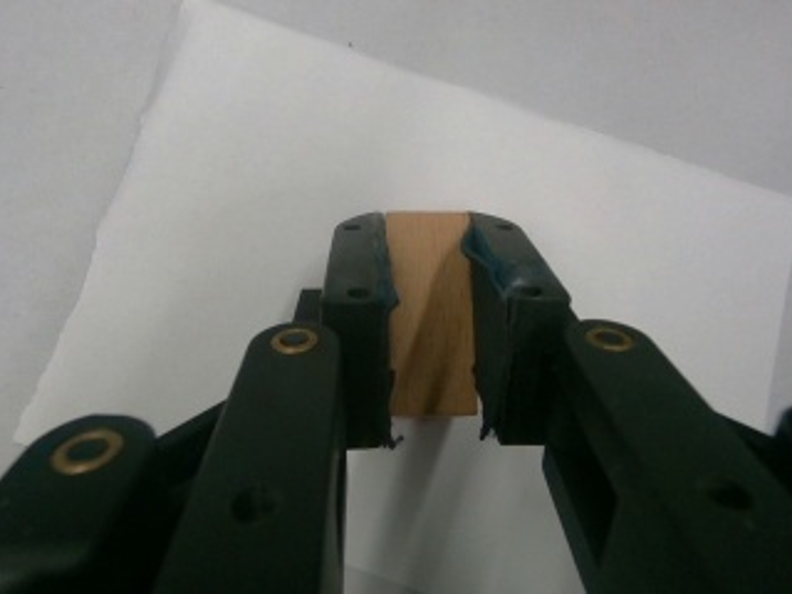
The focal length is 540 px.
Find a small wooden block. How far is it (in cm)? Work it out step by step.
Location: (434, 313)
Endpoints: (429, 212), (434, 413)
Apparent span = √((434 - 429)² + (413 - 212)²) = 201 px
True span ≈ 3.8 cm
Depth = focal length · true span / apparent span = 540 · 3.8 / 201 = 10.2 cm
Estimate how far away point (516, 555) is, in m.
0.10
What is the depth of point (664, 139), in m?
0.13
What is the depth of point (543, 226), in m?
0.12
